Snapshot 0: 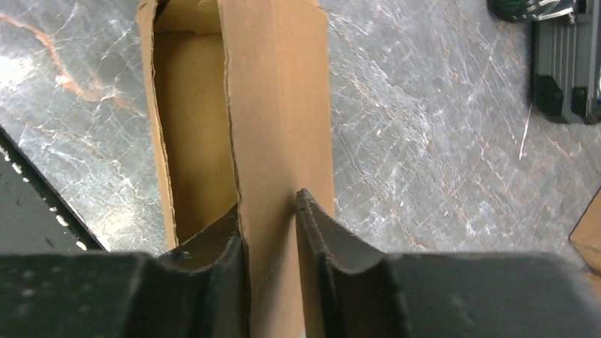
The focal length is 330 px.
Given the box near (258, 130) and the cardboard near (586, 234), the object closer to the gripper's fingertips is the box.
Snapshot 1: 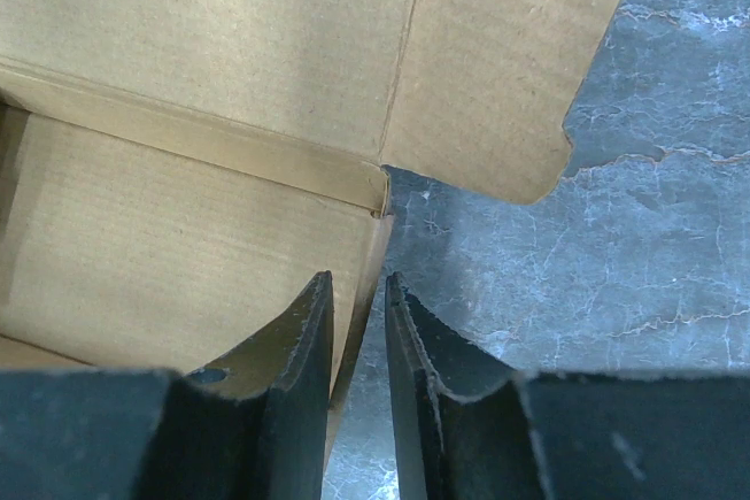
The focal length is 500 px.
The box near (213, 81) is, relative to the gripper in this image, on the left.
